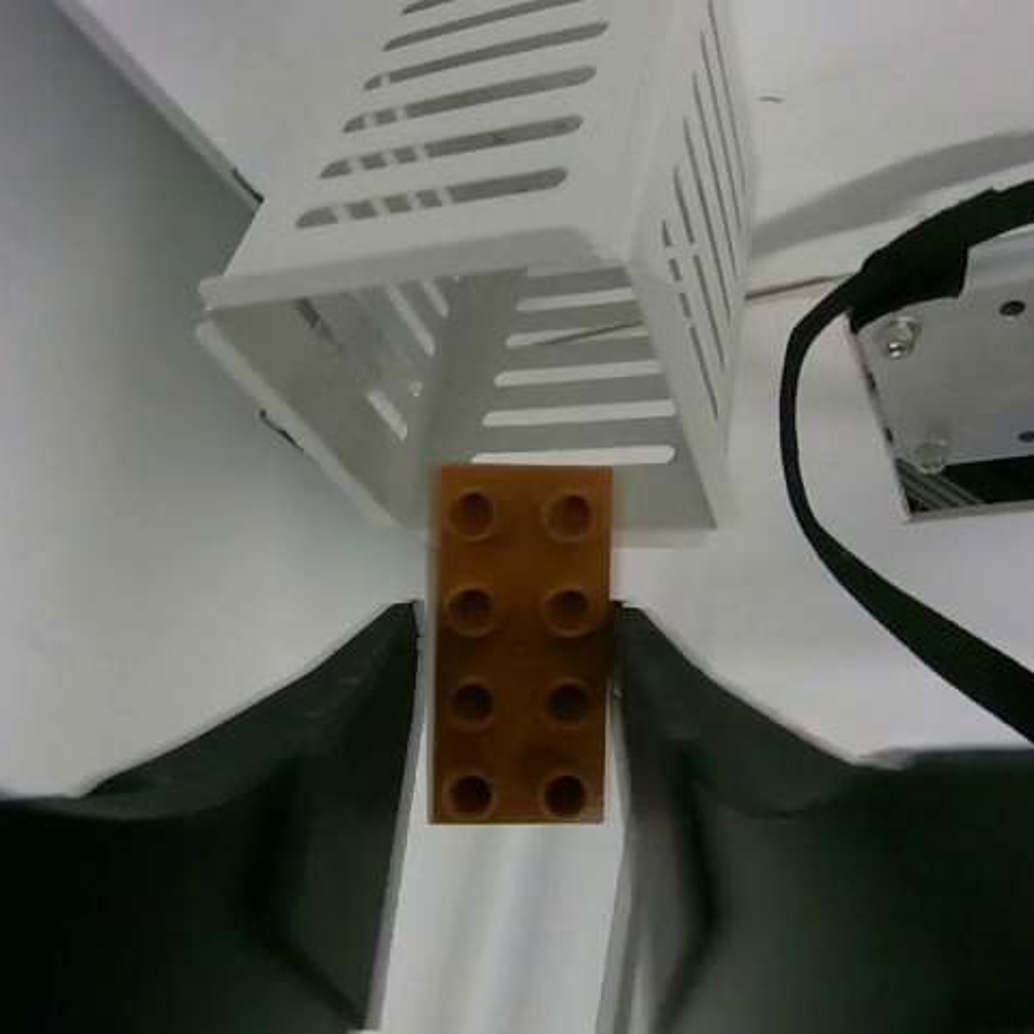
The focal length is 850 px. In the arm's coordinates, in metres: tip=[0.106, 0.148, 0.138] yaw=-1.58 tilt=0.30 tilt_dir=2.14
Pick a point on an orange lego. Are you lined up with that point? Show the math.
Orange lego: at (524, 533)
Spot straight below the gripper: (514, 622)
Gap right in the image ≈ 0.000 m
Gap up in the image ≈ 0.019 m
Image right, in the arm's axes = (cos(yaw), sin(yaw)) = (cos(-1.58), sin(-1.58)) = (-0.009, -1.000)
Image up, in the arm's axes = (-sin(yaw), cos(yaw)) = (1.000, -0.009)
Move = gap right × image right + gap up × image up = 0.000 × (-0.009, -1.000) + 0.019 × (1.000, -0.009) = (0.019, 0.000) m
Goal = tip + move = (0.106, 0.148) + (0.019, 0.000) = (0.125, 0.148) m
Length of the move = √(0.019² + 0.000²) = 0.019 m
Lined up (within 0.02 m)? 0.019 < 0.02, so yes
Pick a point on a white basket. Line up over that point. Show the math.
White basket: at (528, 177)
Spot straight below the gripper: (514, 622)
Gap right in the image ≈ -0.009 m
Gap up in the image ≈ 0.054 m
Image right, in the arm's axes = (cos(yaw), sin(yaw)) = (cos(-1.58), sin(-1.58)) = (-0.009, -1.000)
Image up, in the arm's axes = (-sin(yaw), cos(yaw)) = (1.000, -0.009)
Move = gap right × image right + gap up × image up = -0.009 × (-0.009, -1.000) + 0.054 × (1.000, -0.009) = (0.054, 0.009) m
Goal = tip + move = (0.106, 0.148) + (0.054, 0.009) = (0.160, 0.157) m
Length of the move = √(0.054² + 0.009²) = 0.055 m
Lined up to begin with (within 0.02 m)? 0.055 ≥ 0.02, so no
